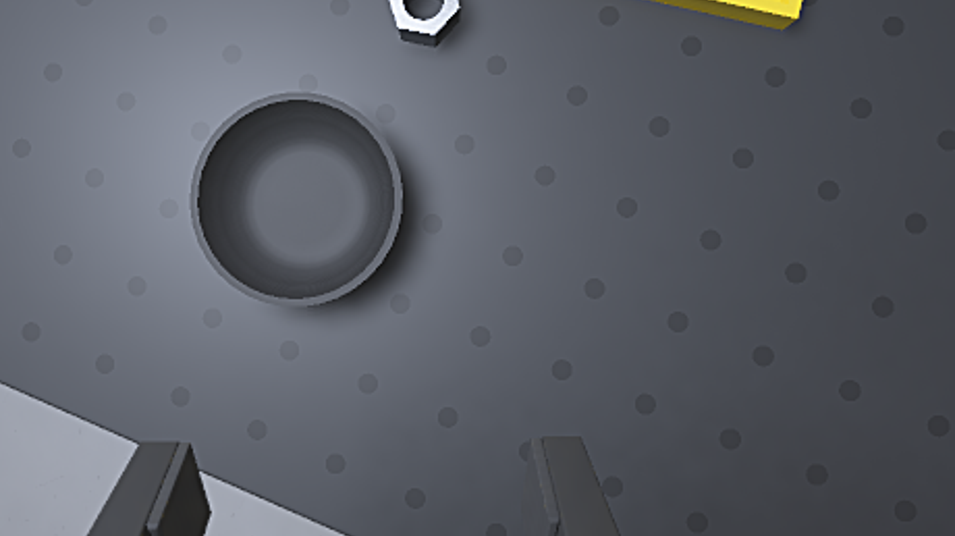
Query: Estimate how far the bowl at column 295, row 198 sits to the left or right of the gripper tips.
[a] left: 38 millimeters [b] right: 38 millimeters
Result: a
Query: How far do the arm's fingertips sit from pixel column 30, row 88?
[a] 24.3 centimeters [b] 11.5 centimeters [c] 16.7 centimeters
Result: a
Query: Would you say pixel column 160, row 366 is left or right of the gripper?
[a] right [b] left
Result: b
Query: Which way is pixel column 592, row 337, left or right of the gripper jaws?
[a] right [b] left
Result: a
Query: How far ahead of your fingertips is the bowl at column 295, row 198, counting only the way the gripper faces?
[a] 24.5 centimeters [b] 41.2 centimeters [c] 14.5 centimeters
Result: c
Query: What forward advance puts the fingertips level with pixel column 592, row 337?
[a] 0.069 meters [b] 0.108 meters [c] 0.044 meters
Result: b
